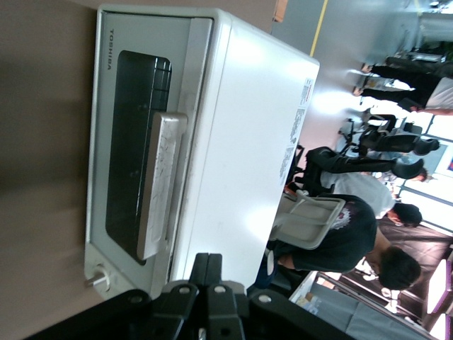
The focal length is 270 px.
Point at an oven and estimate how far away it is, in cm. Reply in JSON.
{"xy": [243, 134], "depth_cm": 26.8}
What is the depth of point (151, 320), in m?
0.08
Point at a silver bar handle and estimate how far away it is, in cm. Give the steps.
Location: (162, 183)
Endpoints: (142, 260), (171, 113)
Apparent size = sqrt((171 - 142)**2 + (260 - 113)**2) = 150 px
True size ~ 13.1 cm
Depth = focal length * true size / apparent size = 270 * 13.1 / 150 = 23.6 cm
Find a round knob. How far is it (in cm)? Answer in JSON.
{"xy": [100, 280], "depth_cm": 34.8}
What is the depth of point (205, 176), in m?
0.24
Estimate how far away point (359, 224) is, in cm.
144.9
